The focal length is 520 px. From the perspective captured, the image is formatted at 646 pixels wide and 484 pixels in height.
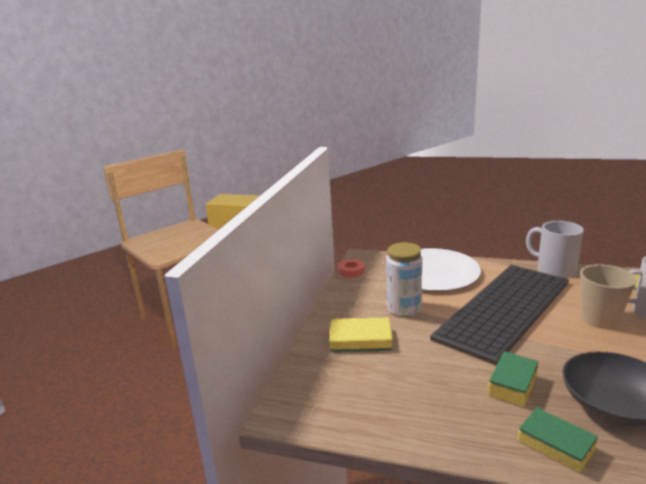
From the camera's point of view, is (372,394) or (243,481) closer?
(372,394)

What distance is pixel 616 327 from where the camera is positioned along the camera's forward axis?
970 mm

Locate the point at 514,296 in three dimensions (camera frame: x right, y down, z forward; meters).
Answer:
(0.389, 0.112, 1.061)

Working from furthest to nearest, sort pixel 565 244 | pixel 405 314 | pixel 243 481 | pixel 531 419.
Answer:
1. pixel 565 244
2. pixel 405 314
3. pixel 243 481
4. pixel 531 419

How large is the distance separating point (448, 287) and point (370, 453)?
47.9 cm

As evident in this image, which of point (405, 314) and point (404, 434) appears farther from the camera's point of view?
point (405, 314)

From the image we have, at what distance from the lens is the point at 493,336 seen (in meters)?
0.94

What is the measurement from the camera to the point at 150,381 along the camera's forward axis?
91.52 inches

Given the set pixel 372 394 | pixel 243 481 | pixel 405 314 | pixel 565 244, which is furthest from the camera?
pixel 565 244

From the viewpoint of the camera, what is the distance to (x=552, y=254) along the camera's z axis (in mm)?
1143

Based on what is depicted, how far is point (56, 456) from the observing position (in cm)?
194.9

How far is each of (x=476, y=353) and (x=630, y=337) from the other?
290 mm

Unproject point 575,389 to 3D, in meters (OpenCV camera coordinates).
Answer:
(0.391, 0.228, 0.805)

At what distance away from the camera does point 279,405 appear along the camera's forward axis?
0.83 m

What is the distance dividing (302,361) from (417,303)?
265 mm

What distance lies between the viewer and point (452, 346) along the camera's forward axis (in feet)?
3.07

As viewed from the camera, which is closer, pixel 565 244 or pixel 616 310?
pixel 616 310

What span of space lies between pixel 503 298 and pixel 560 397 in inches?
10.94

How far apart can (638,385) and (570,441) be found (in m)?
0.20

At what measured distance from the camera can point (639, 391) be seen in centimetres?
79.8

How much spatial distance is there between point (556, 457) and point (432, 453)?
0.532ft

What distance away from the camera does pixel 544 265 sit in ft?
3.83

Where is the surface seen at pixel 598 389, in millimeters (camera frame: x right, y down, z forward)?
(430, 231, 814)
